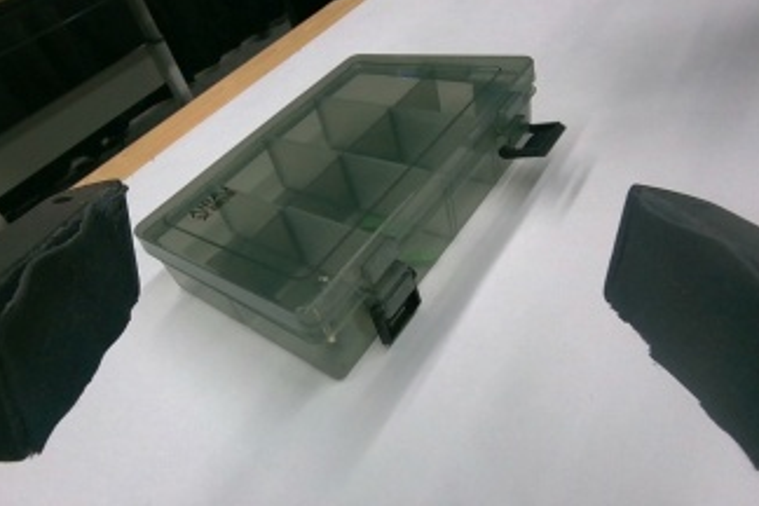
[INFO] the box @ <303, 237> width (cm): 20.6
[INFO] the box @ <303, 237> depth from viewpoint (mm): 254
